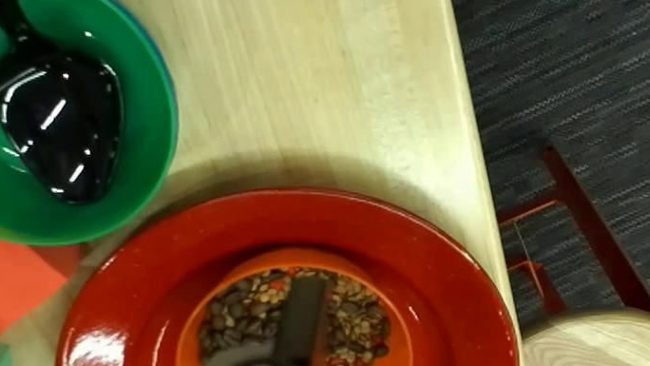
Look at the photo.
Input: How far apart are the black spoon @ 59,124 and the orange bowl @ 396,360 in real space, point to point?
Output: 21.6 cm.
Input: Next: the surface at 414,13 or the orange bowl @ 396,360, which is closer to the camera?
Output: The surface at 414,13.
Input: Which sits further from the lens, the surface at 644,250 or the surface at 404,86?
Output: The surface at 644,250.
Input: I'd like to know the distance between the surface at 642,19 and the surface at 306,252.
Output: 123.2 cm.
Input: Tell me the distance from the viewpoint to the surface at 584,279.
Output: 155.1 cm.
